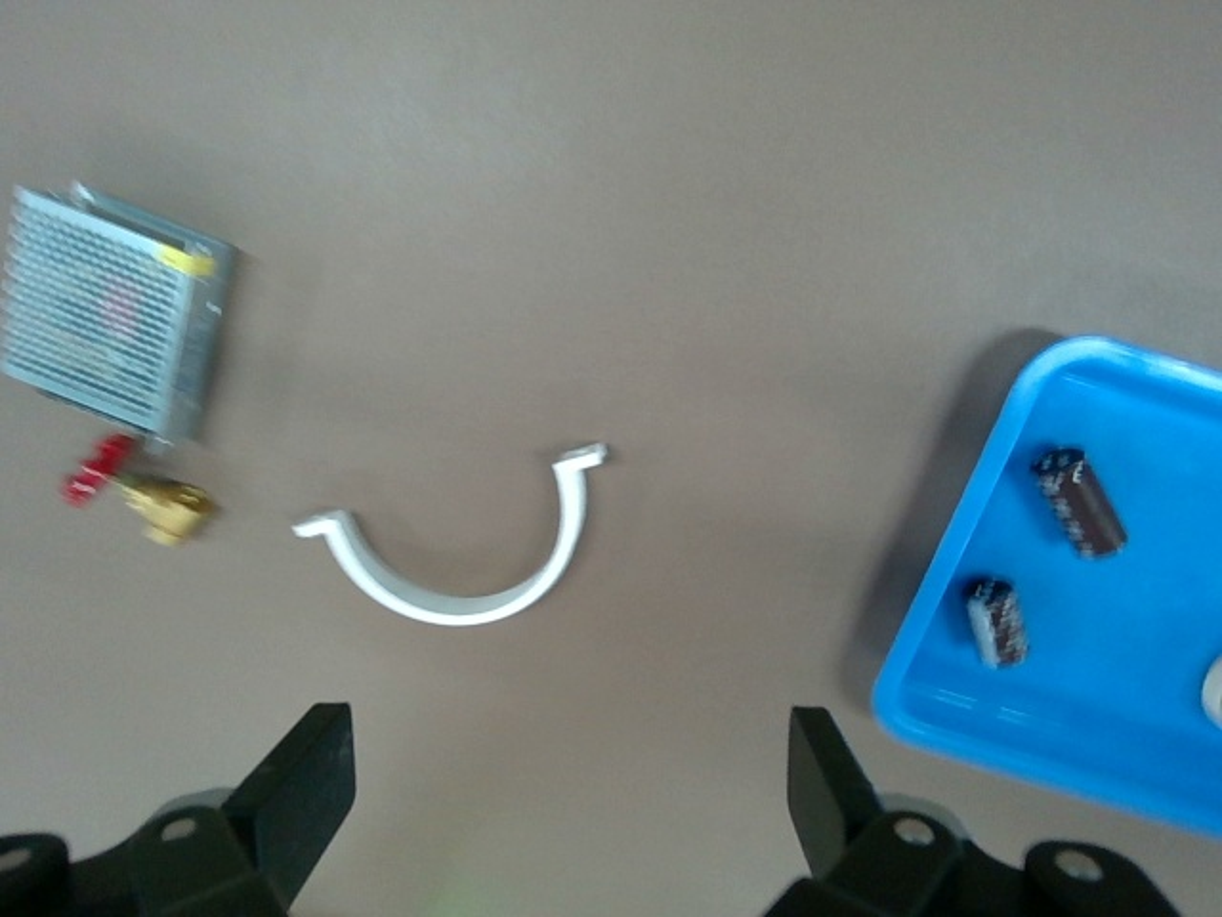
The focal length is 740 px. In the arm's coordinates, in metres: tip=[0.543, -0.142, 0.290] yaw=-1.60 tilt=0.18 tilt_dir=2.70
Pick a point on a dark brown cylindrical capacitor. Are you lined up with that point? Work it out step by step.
Dark brown cylindrical capacitor: pixel (1072, 486)
Going straight down, the gripper lands at: (634, 447)
Offset right in the image ≈ 0.247 m
Offset up in the image ≈ -0.015 m
Image right, in the arm's axes = (cos(yaw), sin(yaw)) = (cos(-1.60), sin(-1.60)) = (-0.029, -1.000)
Image up, in the arm's axes = (-sin(yaw), cos(yaw)) = (1.000, -0.029)
Move = offset right · image right + offset up · image up = 0.247 · (-0.029, -1.000) + (-0.015) · (1.000, -0.029) = (-0.022, -0.247) m
Target = tip + move = (0.543, -0.142) + (-0.022, -0.247) = (0.521, -0.389) m
Length of the move = √((-0.022)² + (-0.247)²) = 0.248 m
Lined up (within 0.02 m)? 0.248 ≥ 0.02, so no
